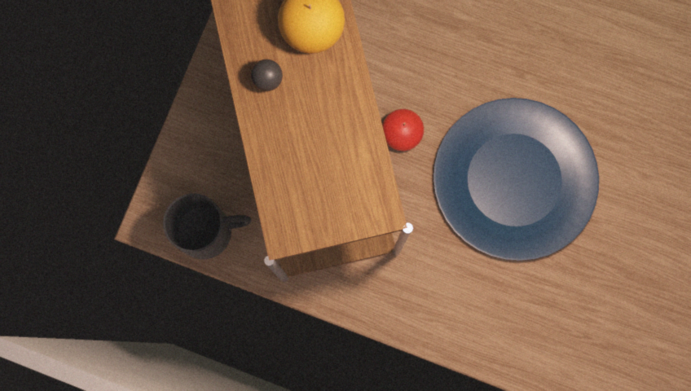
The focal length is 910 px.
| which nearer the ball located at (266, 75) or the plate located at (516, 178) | the ball |
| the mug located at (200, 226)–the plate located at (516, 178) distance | 0.49 m |
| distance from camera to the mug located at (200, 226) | 1.39 m |
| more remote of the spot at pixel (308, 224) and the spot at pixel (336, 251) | the spot at pixel (336, 251) |
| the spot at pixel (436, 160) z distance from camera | 1.39 m |
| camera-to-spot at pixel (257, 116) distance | 1.14 m |
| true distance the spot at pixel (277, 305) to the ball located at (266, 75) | 1.18 m |
